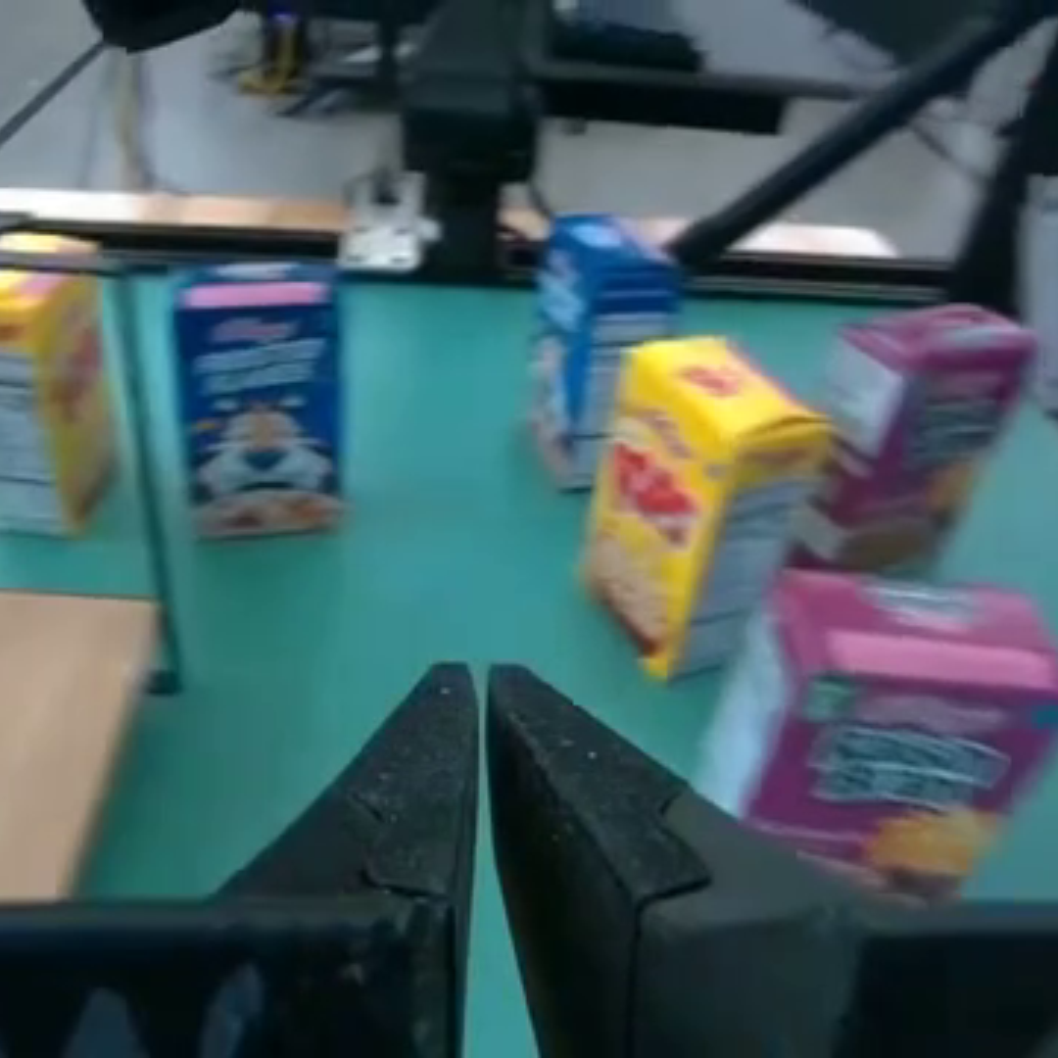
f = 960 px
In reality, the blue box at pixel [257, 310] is 3 in wide.
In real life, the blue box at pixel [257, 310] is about 5 in long.
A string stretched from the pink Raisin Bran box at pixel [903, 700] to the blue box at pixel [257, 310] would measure 11 in.
